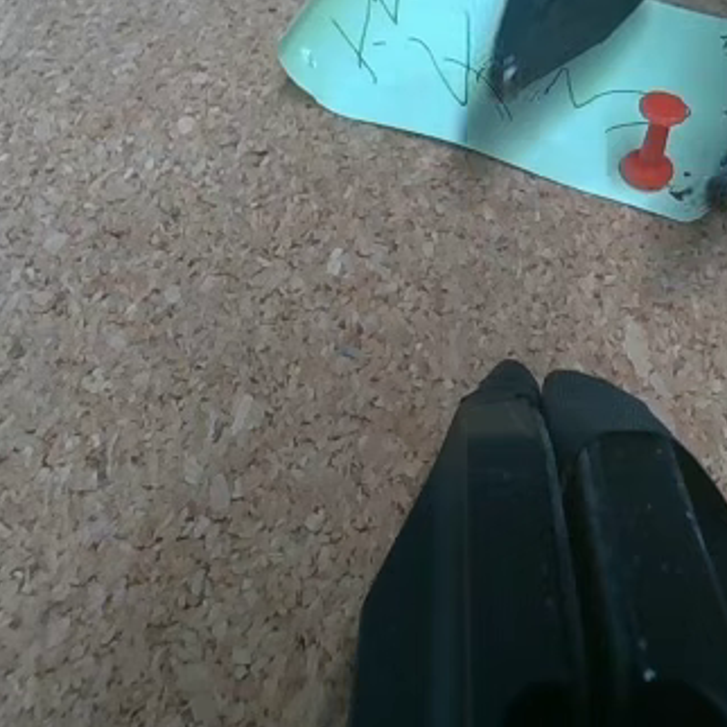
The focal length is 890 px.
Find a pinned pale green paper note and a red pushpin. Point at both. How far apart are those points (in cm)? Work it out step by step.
Pinned pale green paper note: pixel (389, 48), depth ≈ 15.0 cm
Red pushpin: pixel (644, 168), depth ≈ 13.3 cm
Offset in the image plane ≈ 4.6 cm
Depth offset = 15.0 - 13.3 = 1.7 cm
Straight-line distance = √(offset in the image plane² + depth offset²) = √(4.6² + 1.7²) = 4.9 cm
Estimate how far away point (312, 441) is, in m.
0.10
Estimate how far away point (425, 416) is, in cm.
10.8
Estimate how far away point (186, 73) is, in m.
0.14
